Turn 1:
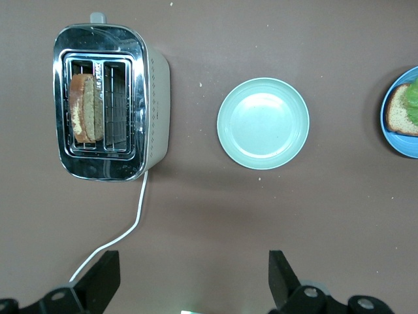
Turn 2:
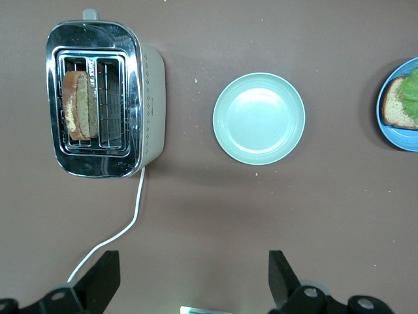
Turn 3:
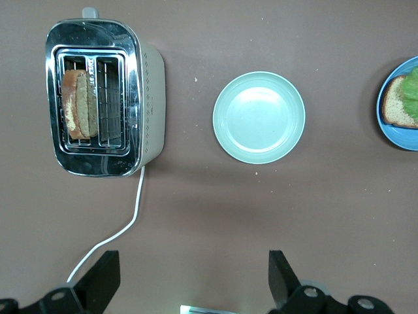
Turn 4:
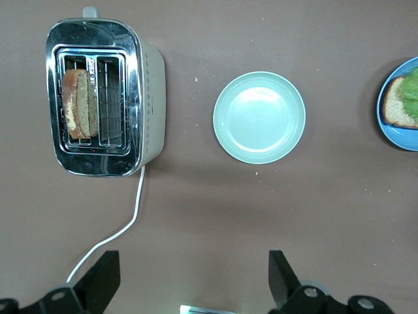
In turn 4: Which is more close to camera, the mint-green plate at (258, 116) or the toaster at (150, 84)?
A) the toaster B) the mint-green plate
A) the toaster
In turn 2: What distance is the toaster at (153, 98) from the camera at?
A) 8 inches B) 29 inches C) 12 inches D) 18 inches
D) 18 inches
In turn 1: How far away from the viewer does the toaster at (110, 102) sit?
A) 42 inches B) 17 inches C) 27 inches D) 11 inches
B) 17 inches
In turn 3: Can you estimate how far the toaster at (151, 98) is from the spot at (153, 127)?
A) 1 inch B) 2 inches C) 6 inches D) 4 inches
B) 2 inches
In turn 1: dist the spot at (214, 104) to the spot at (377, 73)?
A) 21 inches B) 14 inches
B) 14 inches
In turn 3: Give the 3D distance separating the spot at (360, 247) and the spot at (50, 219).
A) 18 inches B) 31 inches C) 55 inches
B) 31 inches
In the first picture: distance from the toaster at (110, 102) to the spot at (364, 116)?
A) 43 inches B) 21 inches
B) 21 inches
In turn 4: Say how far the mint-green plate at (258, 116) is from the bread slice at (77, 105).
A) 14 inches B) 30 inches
A) 14 inches
